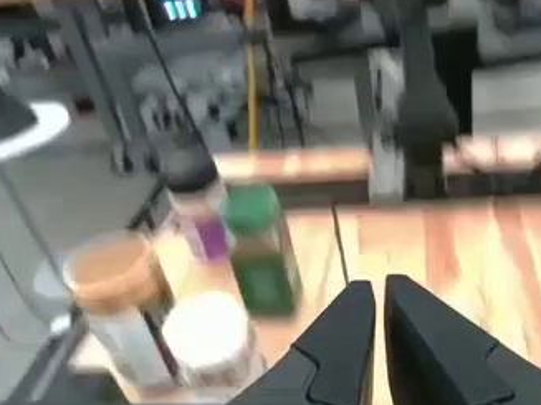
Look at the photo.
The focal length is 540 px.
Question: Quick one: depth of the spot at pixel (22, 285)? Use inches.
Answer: 91.9

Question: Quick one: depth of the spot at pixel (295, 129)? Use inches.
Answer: 113.3

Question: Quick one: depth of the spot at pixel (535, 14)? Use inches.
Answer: 56.4

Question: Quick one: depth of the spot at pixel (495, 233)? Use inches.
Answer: 27.3

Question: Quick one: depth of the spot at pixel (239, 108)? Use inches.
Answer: 126.3

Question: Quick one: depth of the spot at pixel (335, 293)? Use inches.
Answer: 26.2

